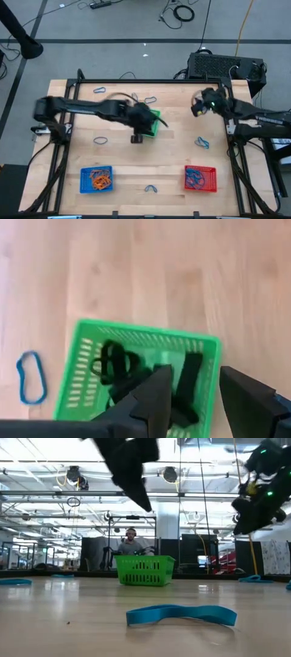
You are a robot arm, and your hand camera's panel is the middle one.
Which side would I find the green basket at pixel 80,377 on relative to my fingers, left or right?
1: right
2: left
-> 2
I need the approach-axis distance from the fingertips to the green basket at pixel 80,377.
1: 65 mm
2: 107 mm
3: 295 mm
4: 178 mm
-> 2
